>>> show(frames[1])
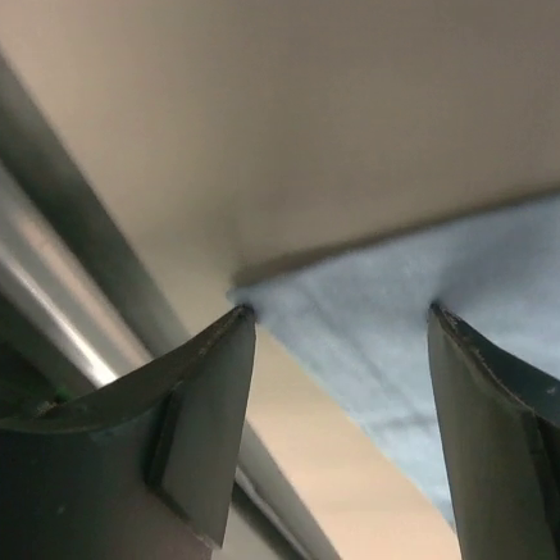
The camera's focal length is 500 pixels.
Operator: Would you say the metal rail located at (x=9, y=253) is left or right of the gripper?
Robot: Left.
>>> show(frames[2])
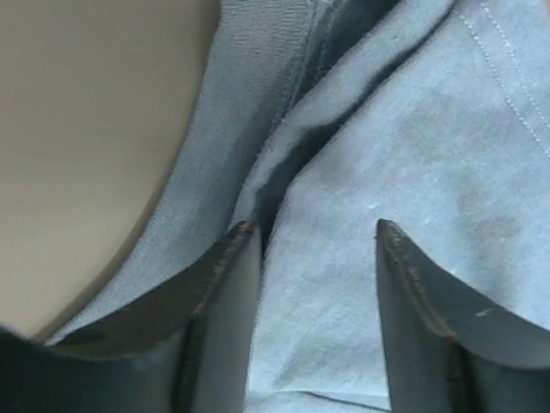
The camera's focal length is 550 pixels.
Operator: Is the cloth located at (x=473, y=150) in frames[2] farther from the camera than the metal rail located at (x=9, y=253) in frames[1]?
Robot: Yes.
